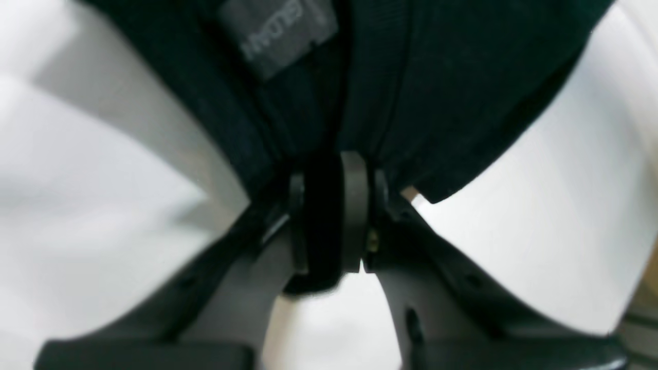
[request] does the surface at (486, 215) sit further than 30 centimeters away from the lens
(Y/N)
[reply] N
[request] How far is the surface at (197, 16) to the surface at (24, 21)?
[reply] About 7.6 centimeters.
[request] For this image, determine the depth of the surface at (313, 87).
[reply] Approximately 11.4 centimeters.
